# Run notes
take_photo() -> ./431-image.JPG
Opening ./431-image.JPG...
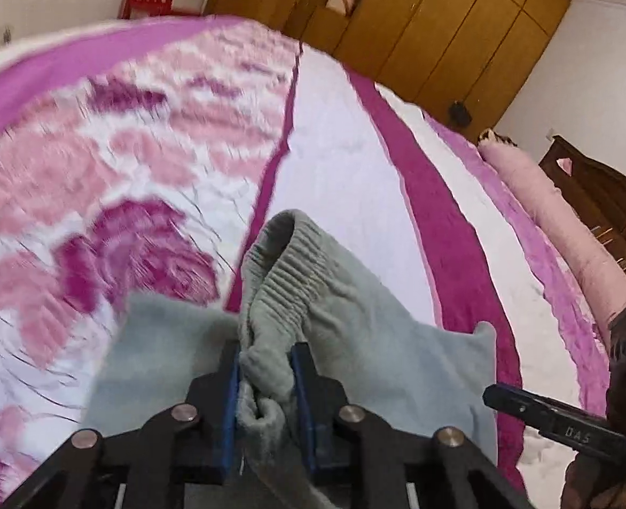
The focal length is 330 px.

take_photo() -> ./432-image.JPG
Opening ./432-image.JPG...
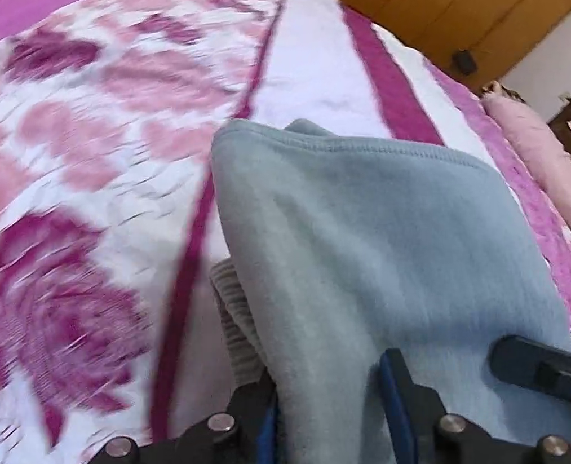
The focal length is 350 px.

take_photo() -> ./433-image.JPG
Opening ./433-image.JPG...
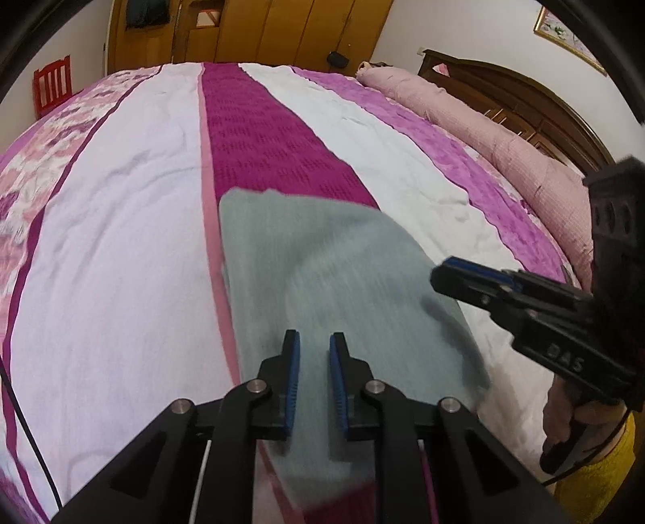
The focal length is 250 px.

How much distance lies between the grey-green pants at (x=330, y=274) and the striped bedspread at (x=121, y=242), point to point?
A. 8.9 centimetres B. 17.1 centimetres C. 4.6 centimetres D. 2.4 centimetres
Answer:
B. 17.1 centimetres
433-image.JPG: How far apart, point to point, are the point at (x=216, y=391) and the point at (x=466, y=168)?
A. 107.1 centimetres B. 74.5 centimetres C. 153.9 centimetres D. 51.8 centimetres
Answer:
B. 74.5 centimetres
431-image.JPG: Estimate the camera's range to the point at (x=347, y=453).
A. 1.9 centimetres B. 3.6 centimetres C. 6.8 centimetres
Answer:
C. 6.8 centimetres
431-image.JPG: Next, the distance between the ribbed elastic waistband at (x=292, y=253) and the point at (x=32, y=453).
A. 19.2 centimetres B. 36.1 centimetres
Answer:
A. 19.2 centimetres
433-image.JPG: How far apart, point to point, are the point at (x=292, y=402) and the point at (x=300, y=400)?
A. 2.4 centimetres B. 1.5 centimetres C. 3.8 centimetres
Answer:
C. 3.8 centimetres
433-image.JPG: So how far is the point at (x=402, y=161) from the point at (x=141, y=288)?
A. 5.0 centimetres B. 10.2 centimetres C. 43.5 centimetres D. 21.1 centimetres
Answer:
C. 43.5 centimetres
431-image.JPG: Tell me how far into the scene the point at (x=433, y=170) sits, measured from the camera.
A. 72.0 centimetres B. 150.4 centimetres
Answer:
A. 72.0 centimetres
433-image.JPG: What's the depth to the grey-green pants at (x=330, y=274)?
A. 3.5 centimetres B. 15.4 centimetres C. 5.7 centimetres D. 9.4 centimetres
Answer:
B. 15.4 centimetres
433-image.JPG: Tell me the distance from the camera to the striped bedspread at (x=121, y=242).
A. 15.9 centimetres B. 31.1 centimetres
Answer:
A. 15.9 centimetres
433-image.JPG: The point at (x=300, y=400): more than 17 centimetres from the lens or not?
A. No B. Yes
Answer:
A. No
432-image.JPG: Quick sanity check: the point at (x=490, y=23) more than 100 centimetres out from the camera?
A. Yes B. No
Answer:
A. Yes
